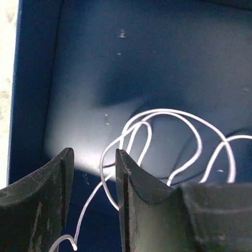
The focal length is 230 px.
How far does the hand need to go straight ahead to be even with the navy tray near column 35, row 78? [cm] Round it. 4 centimeters.
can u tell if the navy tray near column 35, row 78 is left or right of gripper Left.
